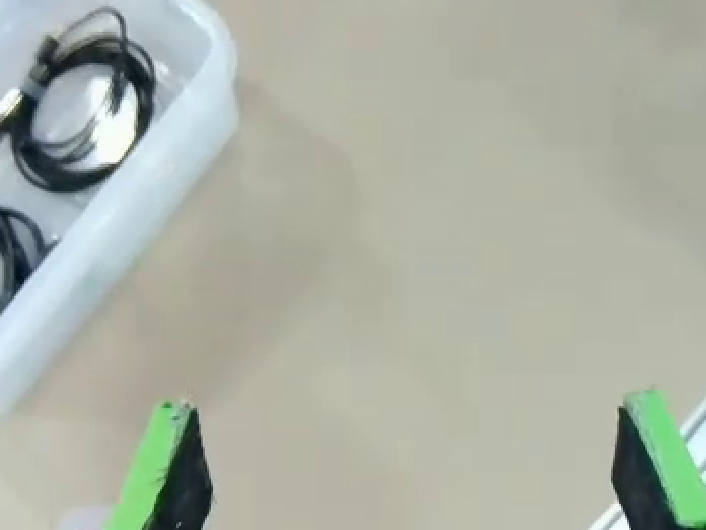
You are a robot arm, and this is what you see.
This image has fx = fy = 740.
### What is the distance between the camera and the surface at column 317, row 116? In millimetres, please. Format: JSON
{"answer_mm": 516}

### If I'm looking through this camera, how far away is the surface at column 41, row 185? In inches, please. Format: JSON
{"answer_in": 19.6}

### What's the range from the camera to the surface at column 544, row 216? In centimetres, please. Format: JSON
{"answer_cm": 48.3}

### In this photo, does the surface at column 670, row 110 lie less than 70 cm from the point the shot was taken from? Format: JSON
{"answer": true}

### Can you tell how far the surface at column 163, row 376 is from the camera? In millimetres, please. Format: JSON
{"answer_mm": 491}

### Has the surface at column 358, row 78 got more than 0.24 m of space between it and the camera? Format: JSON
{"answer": true}

